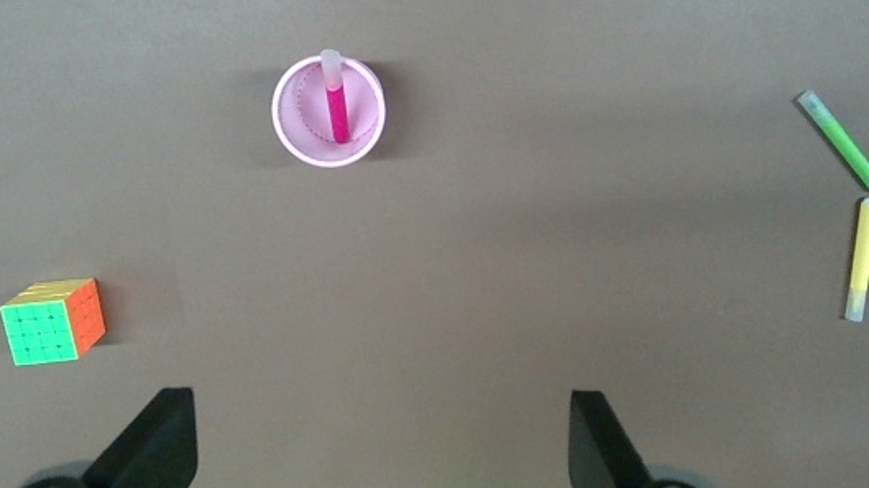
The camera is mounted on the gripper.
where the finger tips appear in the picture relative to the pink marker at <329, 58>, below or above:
below
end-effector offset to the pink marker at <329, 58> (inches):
left 2, up 5, forward 13
